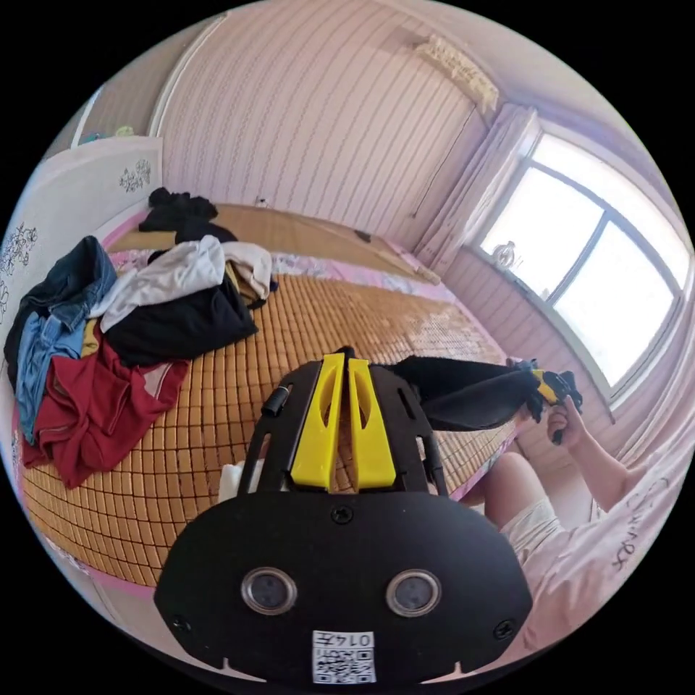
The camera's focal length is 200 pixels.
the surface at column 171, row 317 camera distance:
36.6cm.
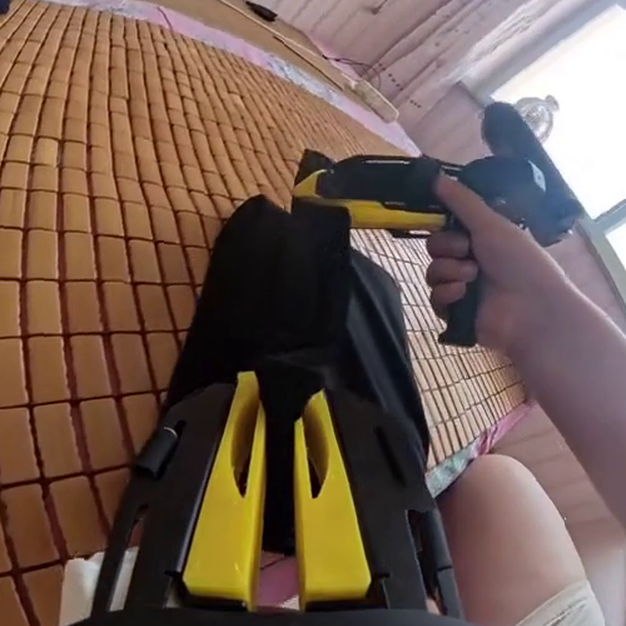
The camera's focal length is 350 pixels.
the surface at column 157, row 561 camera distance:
5.3cm.
